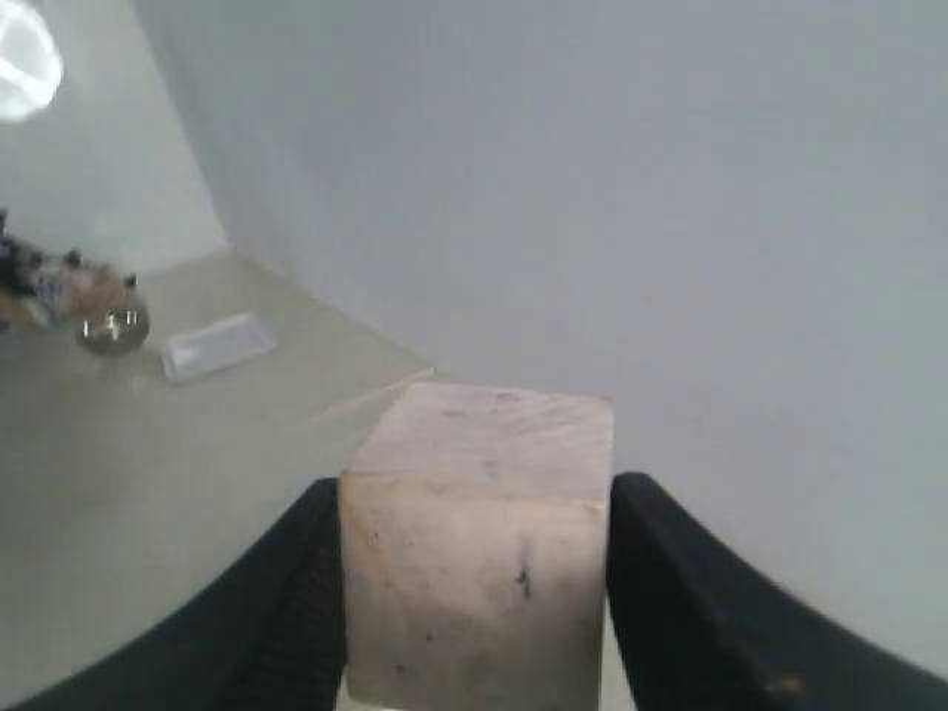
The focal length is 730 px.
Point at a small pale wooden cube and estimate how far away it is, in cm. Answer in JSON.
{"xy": [476, 492], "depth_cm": 9.8}
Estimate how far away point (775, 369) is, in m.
0.481
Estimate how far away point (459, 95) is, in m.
0.673
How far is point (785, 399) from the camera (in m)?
0.485
